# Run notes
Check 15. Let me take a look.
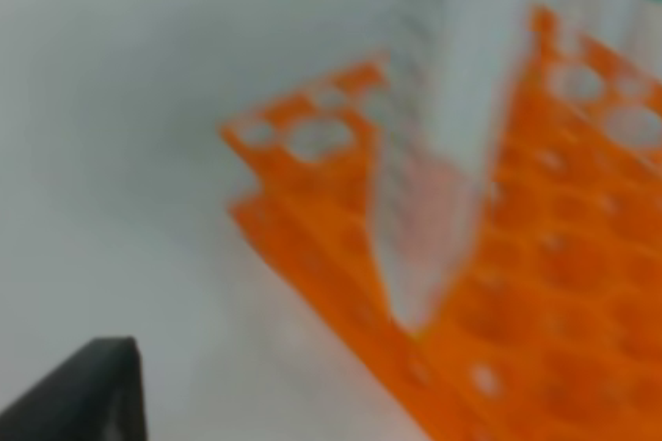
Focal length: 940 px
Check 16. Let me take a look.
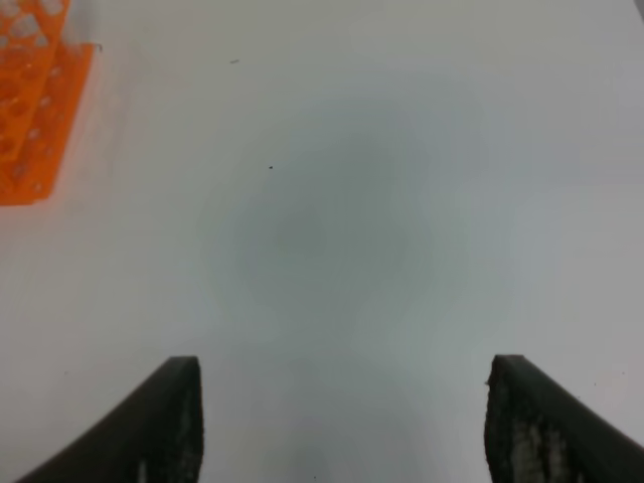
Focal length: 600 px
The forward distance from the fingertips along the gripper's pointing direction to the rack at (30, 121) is 322 millimetres.
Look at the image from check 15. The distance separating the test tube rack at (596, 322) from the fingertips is 220 millimetres.
